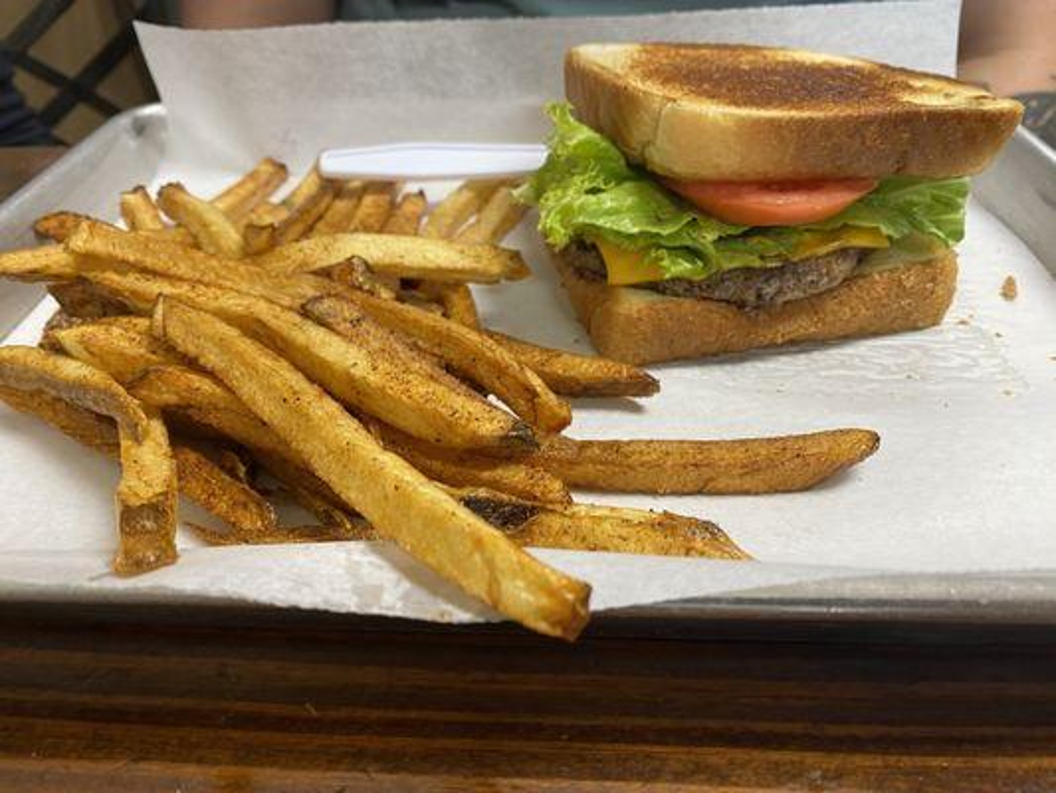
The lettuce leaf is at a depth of 0.425 m.
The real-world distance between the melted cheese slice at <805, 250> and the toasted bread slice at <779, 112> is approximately 0.040 m.
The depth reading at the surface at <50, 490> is 0.366 m.
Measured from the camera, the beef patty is 0.435 m away.
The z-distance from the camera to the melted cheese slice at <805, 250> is 0.430 m.
